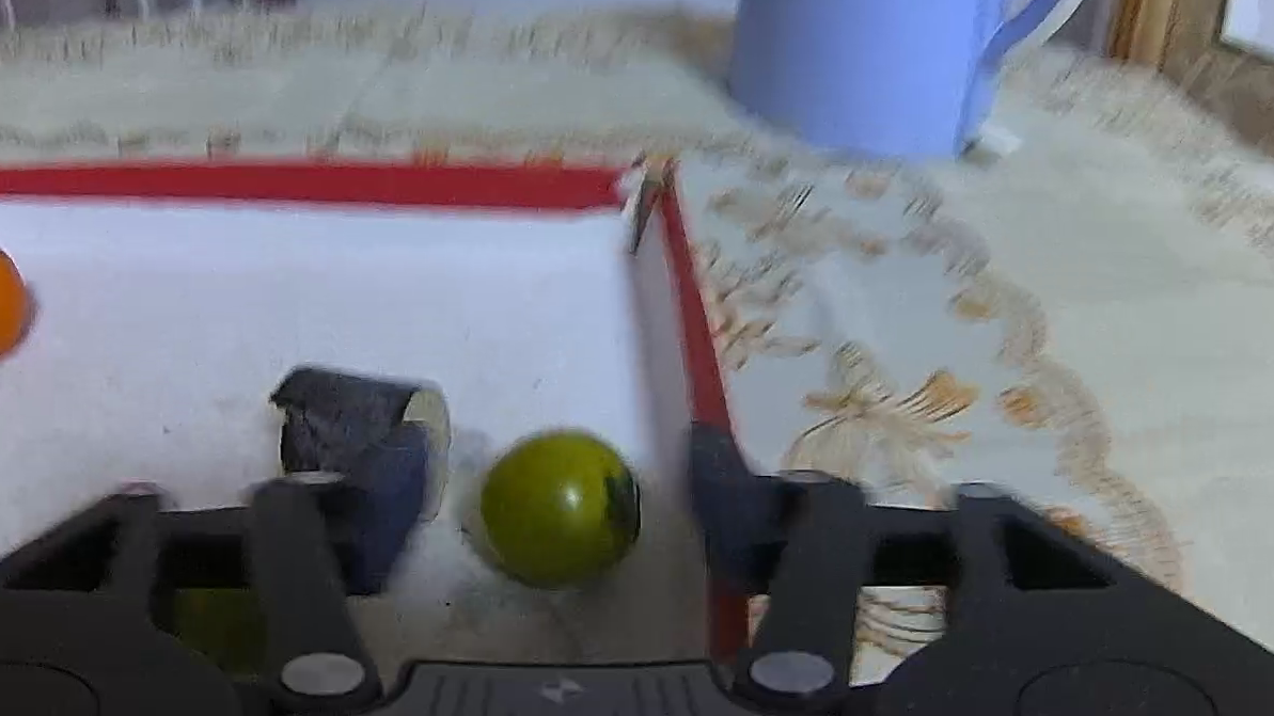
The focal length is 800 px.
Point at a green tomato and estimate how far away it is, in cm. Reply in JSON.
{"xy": [563, 513], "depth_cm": 13.8}
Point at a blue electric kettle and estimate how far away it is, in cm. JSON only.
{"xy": [871, 41], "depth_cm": 36.5}
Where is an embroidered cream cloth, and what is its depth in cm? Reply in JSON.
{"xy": [1120, 320], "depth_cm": 26.5}
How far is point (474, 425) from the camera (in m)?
0.214
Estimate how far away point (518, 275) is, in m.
0.271
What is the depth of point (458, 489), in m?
0.194
